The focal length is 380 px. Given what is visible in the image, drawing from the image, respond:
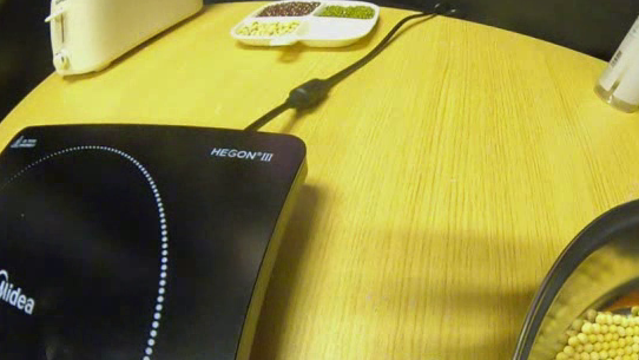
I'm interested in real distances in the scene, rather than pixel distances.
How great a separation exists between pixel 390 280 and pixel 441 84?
0.231 metres

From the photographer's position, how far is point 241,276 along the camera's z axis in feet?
0.480

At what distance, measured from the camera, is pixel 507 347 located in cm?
15.6

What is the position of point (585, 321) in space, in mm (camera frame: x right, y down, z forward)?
(134, 81, 145)

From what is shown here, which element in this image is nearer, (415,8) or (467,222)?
(467,222)

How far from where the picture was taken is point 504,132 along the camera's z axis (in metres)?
0.284

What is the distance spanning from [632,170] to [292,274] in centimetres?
30.0

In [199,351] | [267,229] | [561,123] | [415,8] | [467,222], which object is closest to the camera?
[199,351]

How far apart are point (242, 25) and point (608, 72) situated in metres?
0.427

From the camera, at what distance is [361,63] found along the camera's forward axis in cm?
35.8

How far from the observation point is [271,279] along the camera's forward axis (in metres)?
0.199

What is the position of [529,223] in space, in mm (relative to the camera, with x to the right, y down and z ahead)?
(135, 29, 214)

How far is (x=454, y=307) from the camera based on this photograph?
17.7 centimetres

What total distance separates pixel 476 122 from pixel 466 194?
9.4cm

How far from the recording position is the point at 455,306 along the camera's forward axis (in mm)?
178

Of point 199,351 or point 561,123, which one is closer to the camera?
point 199,351

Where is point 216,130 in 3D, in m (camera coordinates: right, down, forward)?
(-0.061, -0.034, 0.214)

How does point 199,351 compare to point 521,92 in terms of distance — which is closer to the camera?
point 199,351

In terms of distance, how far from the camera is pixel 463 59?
0.377m

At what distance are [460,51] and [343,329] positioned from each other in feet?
1.193

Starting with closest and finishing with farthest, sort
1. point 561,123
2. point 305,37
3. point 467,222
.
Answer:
point 467,222, point 561,123, point 305,37

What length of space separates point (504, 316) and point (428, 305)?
1.68 inches

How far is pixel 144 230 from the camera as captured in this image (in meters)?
0.167
